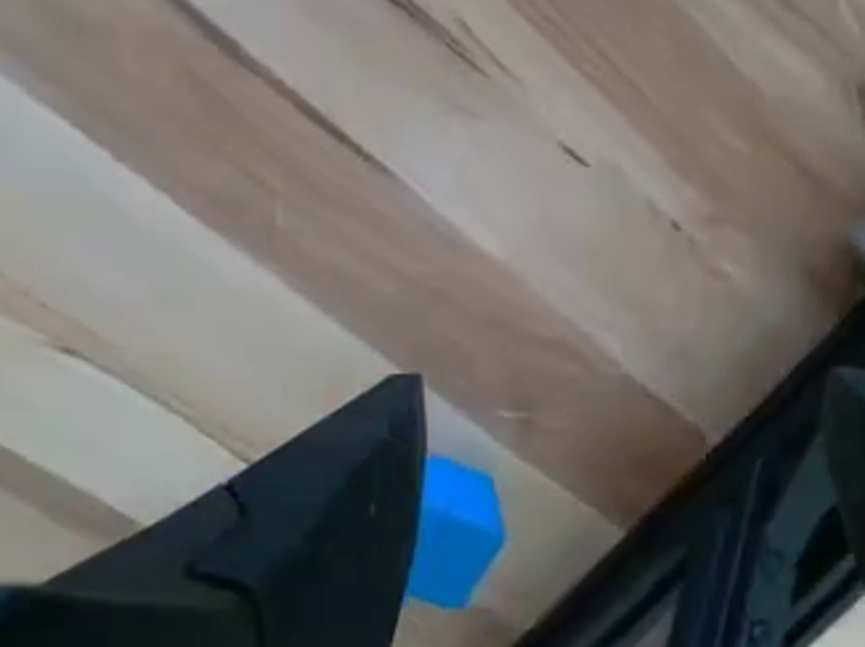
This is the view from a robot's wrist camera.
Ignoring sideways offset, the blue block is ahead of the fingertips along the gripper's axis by 10.8 centimeters.
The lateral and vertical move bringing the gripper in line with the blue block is 3.6 centimeters left and 10.3 centimeters down.
